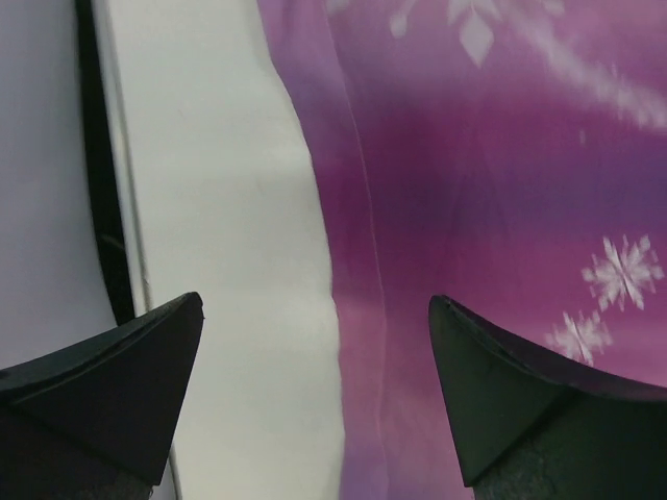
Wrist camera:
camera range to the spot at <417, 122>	26 centimeters
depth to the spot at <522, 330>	26 centimeters
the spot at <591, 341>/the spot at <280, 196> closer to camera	the spot at <591, 341>
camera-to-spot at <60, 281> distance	29 centimeters
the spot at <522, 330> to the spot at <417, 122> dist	15 centimeters
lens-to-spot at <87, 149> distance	31 centimeters
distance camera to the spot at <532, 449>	7 centimeters
